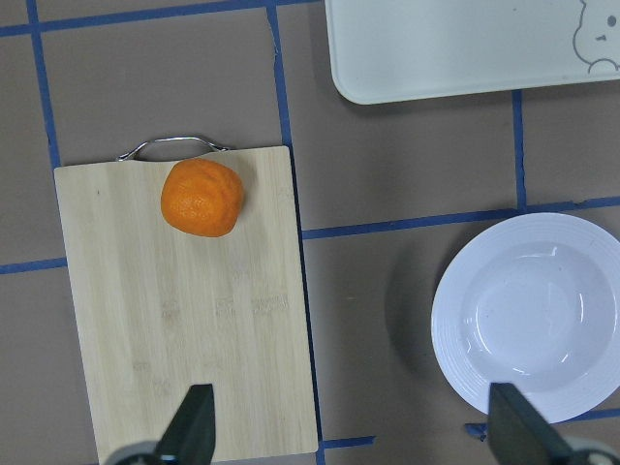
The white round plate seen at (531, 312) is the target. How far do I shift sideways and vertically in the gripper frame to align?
right 8.8 inches, down 2.4 inches

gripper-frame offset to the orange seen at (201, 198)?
left 4.3 inches, up 2.5 inches, forward 9.4 inches

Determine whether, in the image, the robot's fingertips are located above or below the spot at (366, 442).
above

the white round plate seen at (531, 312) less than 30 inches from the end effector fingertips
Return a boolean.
true

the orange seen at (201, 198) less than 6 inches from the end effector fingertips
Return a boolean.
false

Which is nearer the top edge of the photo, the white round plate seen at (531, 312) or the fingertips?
the white round plate seen at (531, 312)

